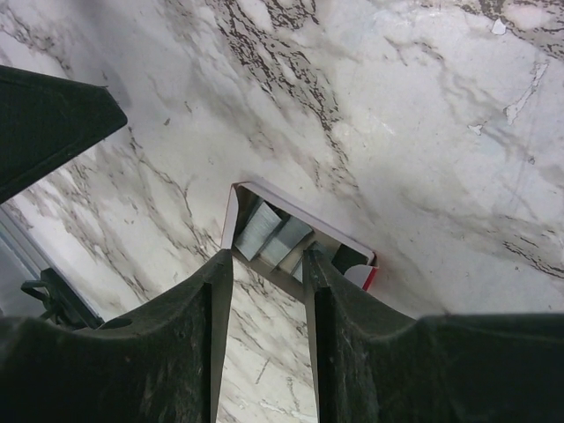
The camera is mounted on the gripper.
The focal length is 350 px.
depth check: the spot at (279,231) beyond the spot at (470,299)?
Yes

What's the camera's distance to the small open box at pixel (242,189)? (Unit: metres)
About 0.168 meters

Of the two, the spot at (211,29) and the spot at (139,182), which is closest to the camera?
The spot at (211,29)

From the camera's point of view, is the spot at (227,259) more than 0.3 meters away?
No

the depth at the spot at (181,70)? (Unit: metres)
About 0.166 meters

